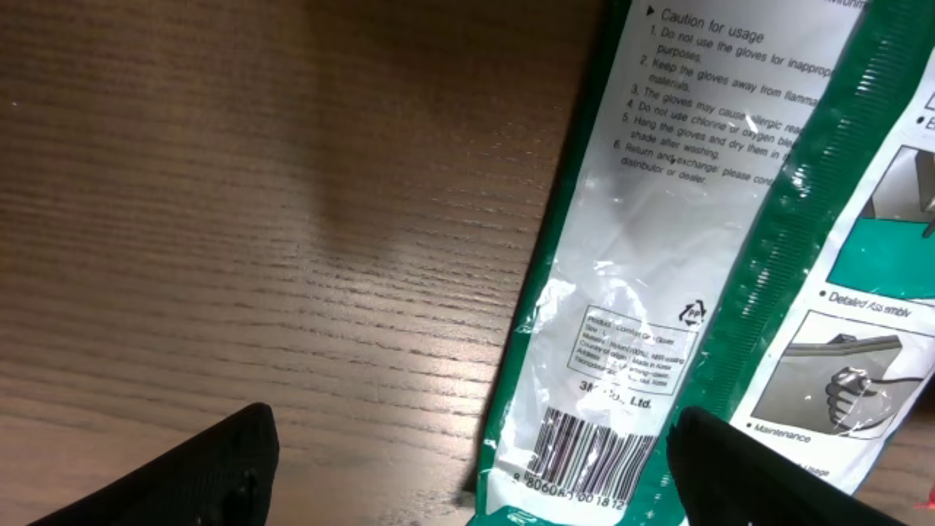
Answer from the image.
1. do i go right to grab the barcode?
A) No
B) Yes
B)
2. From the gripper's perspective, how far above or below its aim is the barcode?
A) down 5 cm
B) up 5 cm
A)
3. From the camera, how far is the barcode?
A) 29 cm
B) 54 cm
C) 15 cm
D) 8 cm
C)
